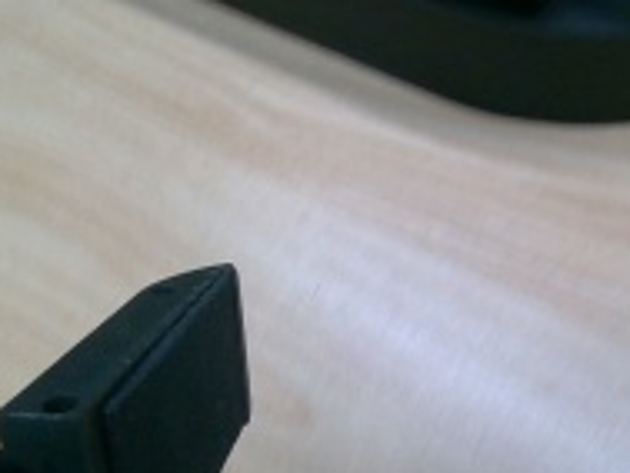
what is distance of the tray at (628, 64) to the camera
The tray at (628, 64) is at a depth of 17.1 cm.
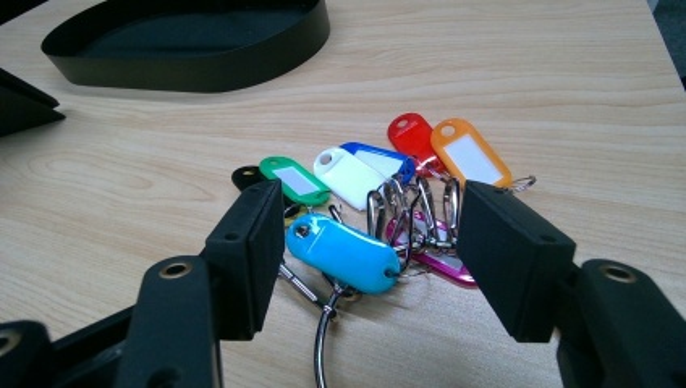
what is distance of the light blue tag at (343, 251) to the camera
The light blue tag at (343, 251) is at a depth of 13.8 cm.
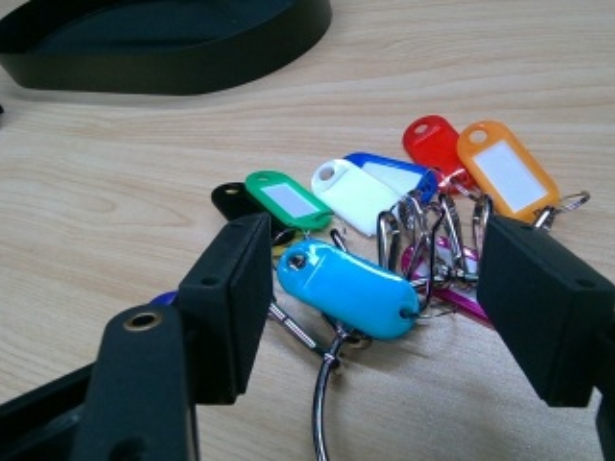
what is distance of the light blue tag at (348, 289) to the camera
The light blue tag at (348, 289) is at a depth of 13.1 cm.
